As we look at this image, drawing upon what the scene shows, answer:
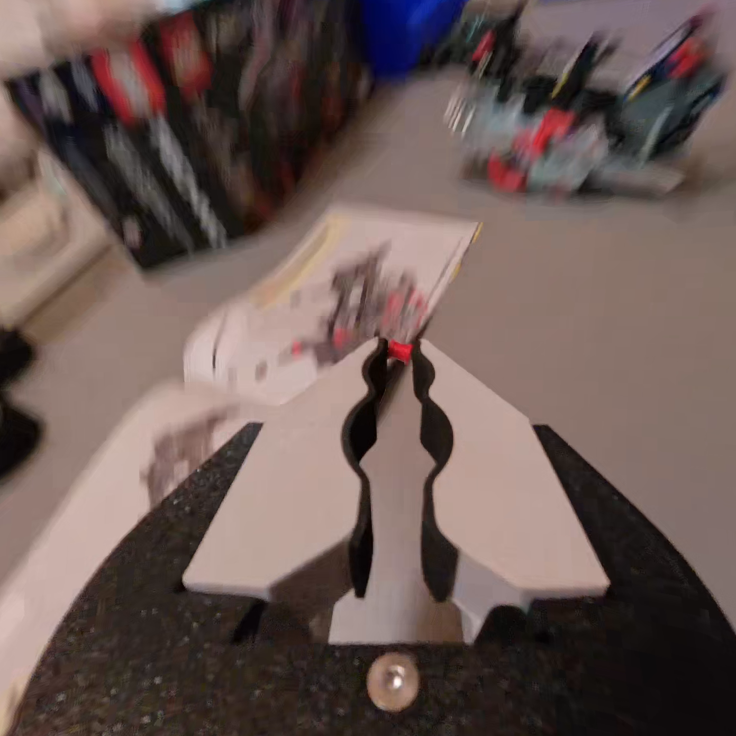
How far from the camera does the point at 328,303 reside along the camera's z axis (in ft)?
0.942

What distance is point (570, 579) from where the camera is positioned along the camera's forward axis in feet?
0.202

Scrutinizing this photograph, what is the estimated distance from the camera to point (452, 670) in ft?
0.159

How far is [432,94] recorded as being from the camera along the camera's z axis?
0.460 meters

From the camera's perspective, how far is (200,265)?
0.358 metres

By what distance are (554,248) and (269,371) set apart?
20.2cm

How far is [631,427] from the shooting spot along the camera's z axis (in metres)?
0.196

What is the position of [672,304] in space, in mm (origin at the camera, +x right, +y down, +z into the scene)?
(174, -36, 234)

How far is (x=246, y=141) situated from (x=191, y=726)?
1.201 ft

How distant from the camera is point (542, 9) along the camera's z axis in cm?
53.9

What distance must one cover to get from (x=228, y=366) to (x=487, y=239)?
0.195 metres

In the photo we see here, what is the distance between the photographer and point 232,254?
35.8 centimetres

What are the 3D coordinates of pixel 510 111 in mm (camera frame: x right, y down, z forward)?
(96, -171, 287)

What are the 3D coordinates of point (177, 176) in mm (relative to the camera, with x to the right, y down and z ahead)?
(-132, -133, 316)

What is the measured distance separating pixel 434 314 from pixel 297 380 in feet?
0.317

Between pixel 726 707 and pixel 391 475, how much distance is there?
167mm

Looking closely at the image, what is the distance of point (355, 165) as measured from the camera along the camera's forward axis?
0.404m
